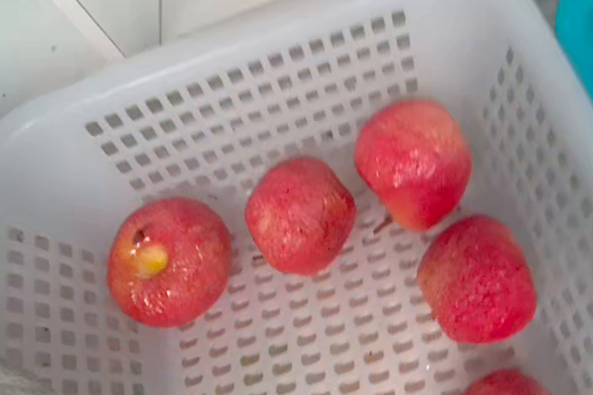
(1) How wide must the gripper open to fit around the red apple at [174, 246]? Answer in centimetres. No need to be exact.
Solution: Somewhere near 6cm.
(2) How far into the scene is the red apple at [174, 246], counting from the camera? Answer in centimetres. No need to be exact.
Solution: I'd say 28cm.
